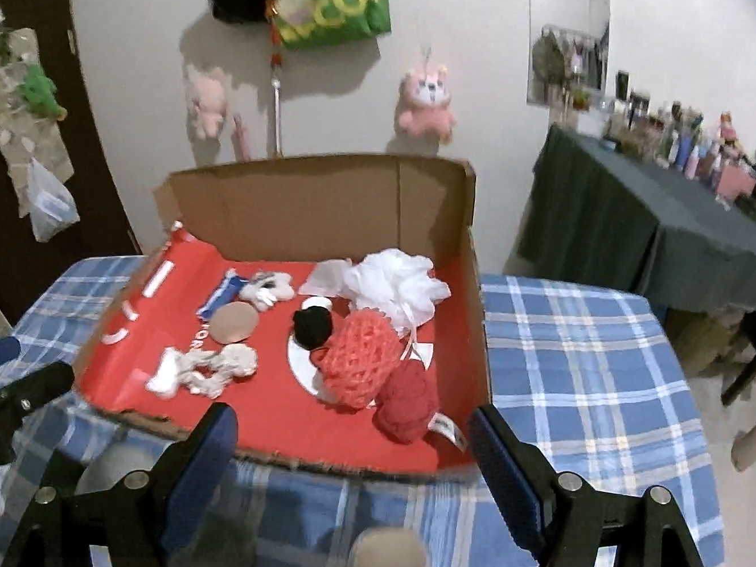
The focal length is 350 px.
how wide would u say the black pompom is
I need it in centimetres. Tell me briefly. Probably around 3.8 cm.
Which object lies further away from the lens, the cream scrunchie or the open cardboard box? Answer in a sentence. The open cardboard box sits farther back.
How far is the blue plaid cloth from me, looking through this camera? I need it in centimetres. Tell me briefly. Maybe 29.7 cm.
